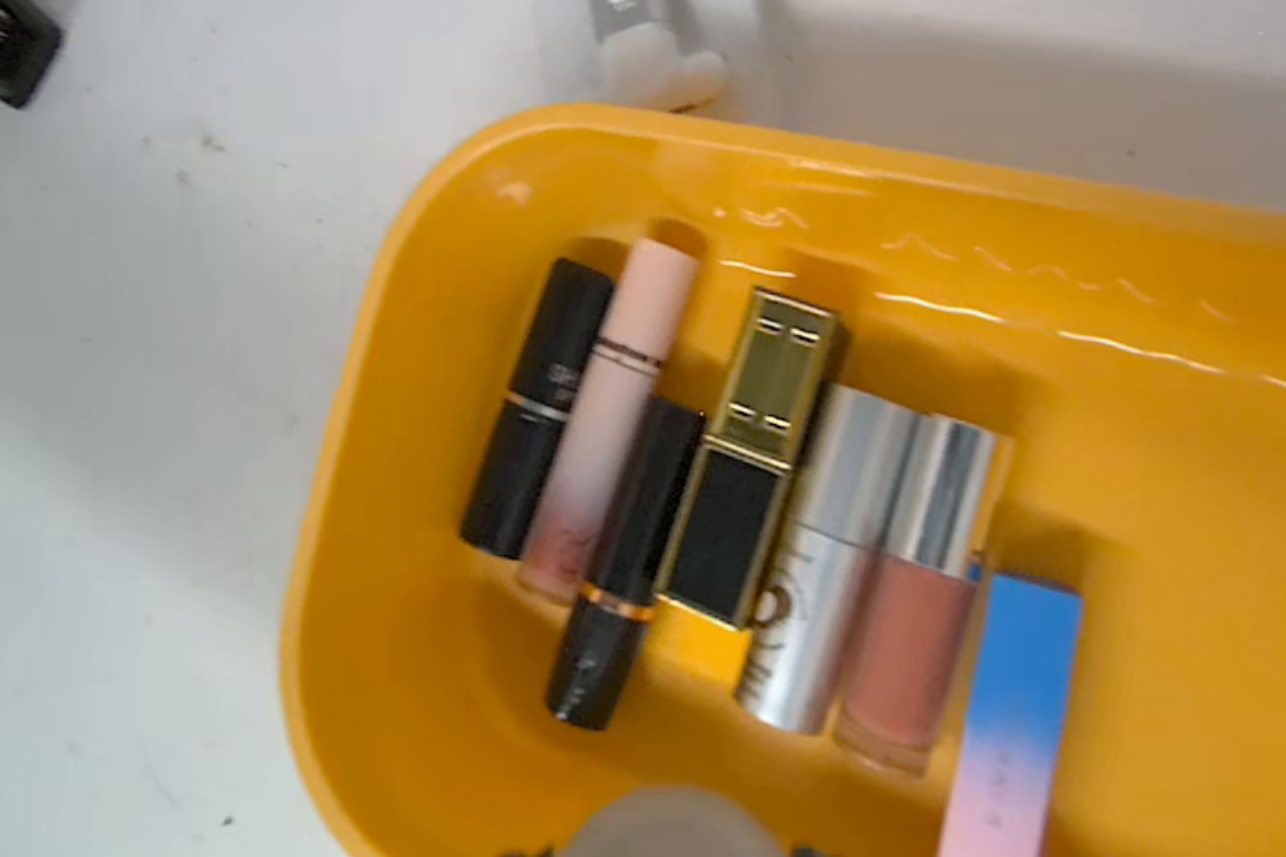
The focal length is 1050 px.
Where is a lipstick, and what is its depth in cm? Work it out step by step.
Location: (563, 327)
Edges: (485, 549), (585, 266)
Span in pixels = sqrt((585 - 485)**2 + (549 - 266)**2) = 300 px
Real span ~ 7.4 cm
Depth = focal length * real span / span in pixels = 1050 * 7.4 / 300 = 25.9 cm
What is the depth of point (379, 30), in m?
0.336
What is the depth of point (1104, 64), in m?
0.259
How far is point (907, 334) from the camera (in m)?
0.262
